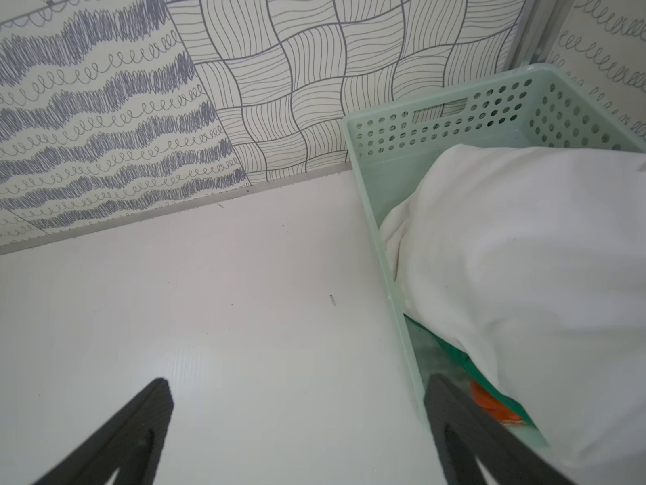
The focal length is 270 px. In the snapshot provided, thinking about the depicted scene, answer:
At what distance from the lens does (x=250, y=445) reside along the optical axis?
264 mm

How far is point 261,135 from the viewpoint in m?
0.388

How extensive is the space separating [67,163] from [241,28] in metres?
0.322

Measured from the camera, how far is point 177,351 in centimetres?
32.1

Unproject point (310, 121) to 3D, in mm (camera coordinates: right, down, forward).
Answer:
(-20, -161, 386)

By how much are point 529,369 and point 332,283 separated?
201 millimetres

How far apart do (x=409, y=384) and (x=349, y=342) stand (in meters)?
0.067

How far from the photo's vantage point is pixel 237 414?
0.279m

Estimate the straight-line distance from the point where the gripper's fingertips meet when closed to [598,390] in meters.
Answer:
0.143

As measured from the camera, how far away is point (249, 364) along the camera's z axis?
0.303 metres

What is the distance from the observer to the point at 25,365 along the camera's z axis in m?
0.339

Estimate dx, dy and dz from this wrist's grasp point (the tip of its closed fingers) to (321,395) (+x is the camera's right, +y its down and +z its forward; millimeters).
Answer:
(7, 95, 185)

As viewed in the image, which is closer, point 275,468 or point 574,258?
point 574,258

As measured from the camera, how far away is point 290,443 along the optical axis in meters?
0.262

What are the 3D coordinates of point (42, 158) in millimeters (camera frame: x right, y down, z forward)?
(-408, -114, 352)

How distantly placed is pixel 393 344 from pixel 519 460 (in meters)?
0.239

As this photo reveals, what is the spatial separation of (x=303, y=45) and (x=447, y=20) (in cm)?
16.5

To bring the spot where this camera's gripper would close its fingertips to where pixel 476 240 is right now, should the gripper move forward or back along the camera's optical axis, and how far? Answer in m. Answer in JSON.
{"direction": "forward", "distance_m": 0.127}

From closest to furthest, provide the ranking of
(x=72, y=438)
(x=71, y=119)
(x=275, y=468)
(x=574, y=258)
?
1. (x=574, y=258)
2. (x=275, y=468)
3. (x=72, y=438)
4. (x=71, y=119)

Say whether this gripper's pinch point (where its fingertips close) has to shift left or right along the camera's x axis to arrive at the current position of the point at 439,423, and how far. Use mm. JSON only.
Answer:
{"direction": "right", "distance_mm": 46}

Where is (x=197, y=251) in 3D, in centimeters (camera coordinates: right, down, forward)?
(-19.4, 1.3, 39.9)

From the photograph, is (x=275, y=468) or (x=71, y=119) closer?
(x=275, y=468)

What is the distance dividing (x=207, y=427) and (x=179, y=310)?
142 millimetres

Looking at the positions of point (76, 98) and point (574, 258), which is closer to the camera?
point (574, 258)

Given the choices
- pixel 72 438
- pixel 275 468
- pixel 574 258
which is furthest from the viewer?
pixel 72 438

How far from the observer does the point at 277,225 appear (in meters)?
0.393

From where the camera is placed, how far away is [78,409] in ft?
0.989
